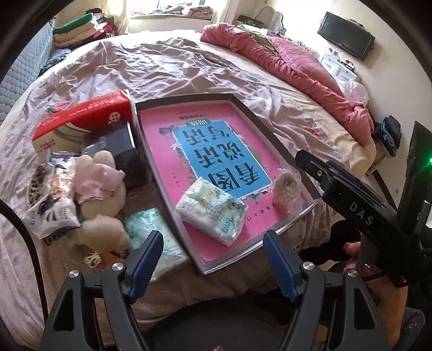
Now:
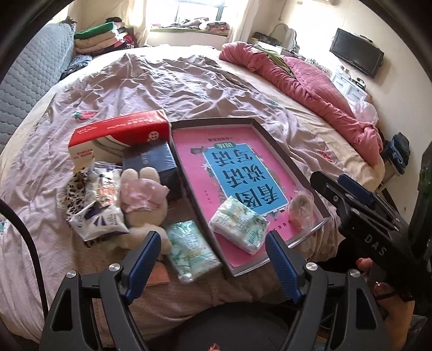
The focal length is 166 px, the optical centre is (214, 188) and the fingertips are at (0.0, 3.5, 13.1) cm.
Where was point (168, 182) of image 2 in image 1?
[127, 166]
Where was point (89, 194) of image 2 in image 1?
[44, 188]
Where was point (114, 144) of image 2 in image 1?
[75, 132]
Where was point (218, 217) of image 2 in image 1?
[184, 202]
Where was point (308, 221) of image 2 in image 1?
[295, 203]
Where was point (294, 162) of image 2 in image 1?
[278, 138]
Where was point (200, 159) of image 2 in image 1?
[169, 138]
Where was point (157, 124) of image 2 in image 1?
[118, 104]
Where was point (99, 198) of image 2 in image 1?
[52, 190]
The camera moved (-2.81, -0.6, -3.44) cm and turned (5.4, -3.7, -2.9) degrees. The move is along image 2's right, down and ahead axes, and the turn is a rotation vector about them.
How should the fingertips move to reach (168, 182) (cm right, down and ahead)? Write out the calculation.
Same point in image 1: (127, 166)
Lens distortion: too large to triangulate
Depth ≈ 22.6 cm
Right of the camera ≈ -6.4 cm
Down from the camera ≈ -0.9 cm
Offset = (right, down, depth) - fingertips = (-6.4, -0.9, 22.6) - (0.0, 3.5, 13.1) = (-6.4, -4.4, 9.5) cm
Is that point where the fingertips would close? no
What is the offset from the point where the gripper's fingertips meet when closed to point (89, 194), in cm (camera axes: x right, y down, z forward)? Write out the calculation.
Same point in image 1: (44, 188)
Lens distortion: too large to triangulate
Depth ≈ 14.5 cm
Right of the camera ≈ -13.8 cm
Down from the camera ≈ 0.6 cm
Offset = (right, down, depth) - fingertips = (-13.8, 0.6, 14.5) - (0.0, 3.5, 13.1) = (-13.8, -2.9, 1.4) cm
Is that point where the fingertips would close? no
